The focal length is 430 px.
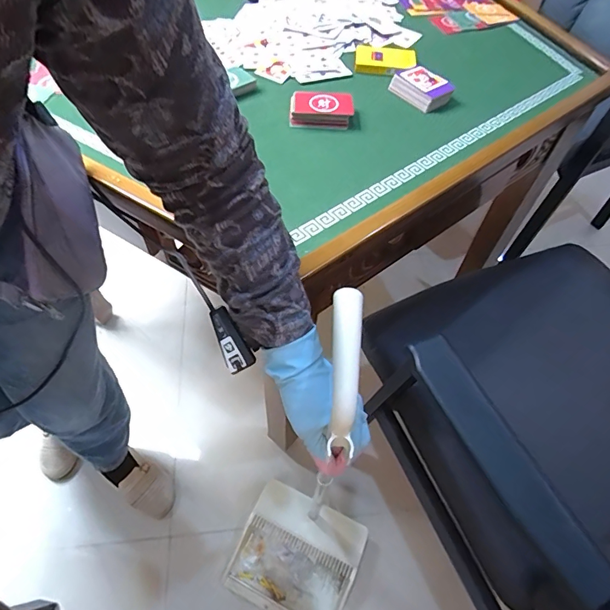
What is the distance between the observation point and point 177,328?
4.412 feet

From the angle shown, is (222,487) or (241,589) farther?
(222,487)

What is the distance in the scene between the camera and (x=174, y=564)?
981 millimetres

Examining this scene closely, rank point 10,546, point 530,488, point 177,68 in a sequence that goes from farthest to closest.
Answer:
1. point 10,546
2. point 530,488
3. point 177,68

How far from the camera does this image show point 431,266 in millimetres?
1519

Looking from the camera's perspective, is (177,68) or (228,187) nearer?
(177,68)

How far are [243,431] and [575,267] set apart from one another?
2.910ft

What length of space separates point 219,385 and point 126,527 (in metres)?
0.417

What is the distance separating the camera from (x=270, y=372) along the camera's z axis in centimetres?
44.0

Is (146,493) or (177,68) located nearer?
(177,68)

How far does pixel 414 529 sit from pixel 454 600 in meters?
0.167

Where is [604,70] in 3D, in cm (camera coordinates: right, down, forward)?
(53.1, -41.4, 75.4)

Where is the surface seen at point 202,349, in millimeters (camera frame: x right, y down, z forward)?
(-317, 136, 1316)

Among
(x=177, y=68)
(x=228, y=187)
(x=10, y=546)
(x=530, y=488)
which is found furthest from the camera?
(x=10, y=546)

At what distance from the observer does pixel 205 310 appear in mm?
1352

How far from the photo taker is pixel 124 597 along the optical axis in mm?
943

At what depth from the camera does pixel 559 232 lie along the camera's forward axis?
1779 mm

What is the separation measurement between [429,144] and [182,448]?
3.167 ft

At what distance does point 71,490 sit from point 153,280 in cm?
64.6

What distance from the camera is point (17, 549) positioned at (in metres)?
0.942

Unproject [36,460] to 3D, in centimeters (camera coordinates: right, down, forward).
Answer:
(-67.3, 38.9, 106.7)

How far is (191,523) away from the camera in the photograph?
1.028 meters

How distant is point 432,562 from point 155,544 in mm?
675
